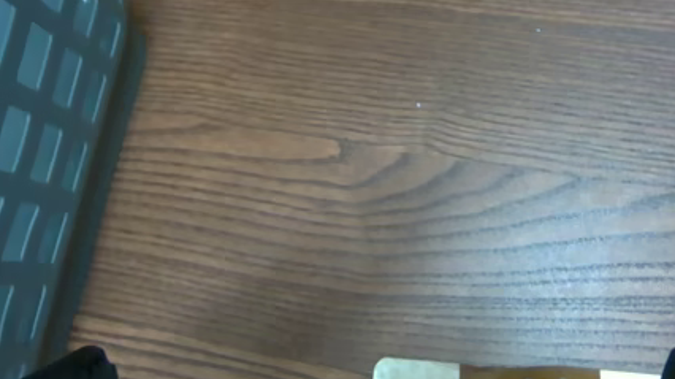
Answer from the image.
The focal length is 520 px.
Say which is more distant from the camera: point (54, 354) or point (16, 300). Answer in JSON.
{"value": "point (54, 354)"}
Say which is more distant from the camera: point (374, 105) or point (51, 227). Answer in JSON.
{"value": "point (374, 105)"}
How much distance separates the camera from point (490, 252) in cm? Answer in JSON.
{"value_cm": 26.7}
What is the Euclidean distance between point (54, 354) and point (51, 227) in cm? Answer in JSON.
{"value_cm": 8.3}
